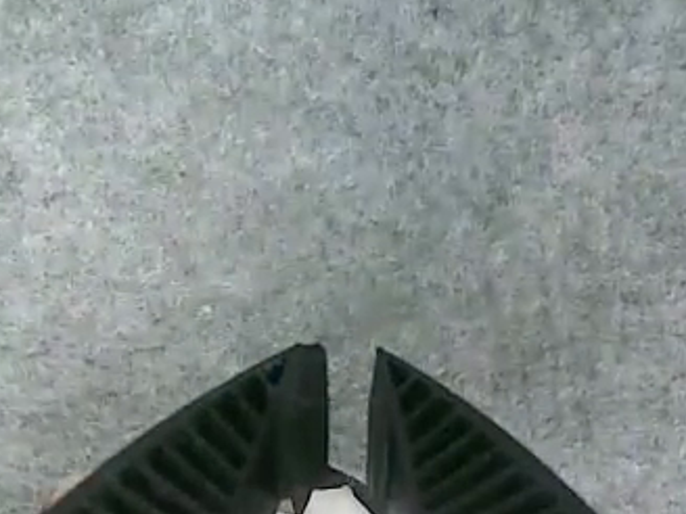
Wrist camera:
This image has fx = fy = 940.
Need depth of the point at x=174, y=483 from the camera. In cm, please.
10.6

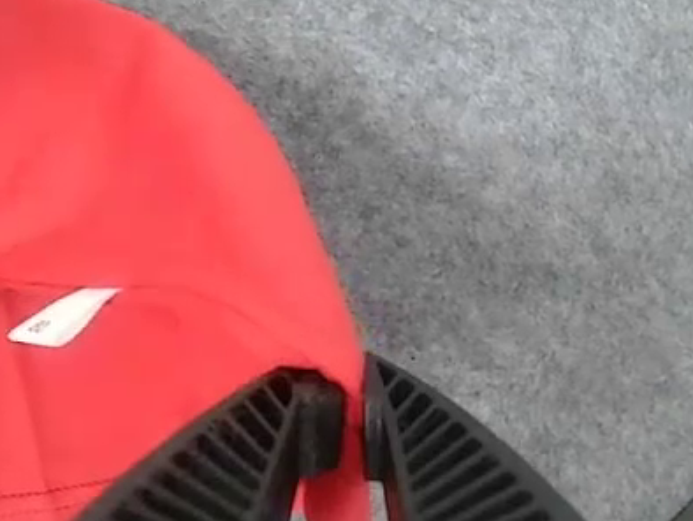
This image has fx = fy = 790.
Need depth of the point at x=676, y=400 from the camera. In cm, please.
34.1

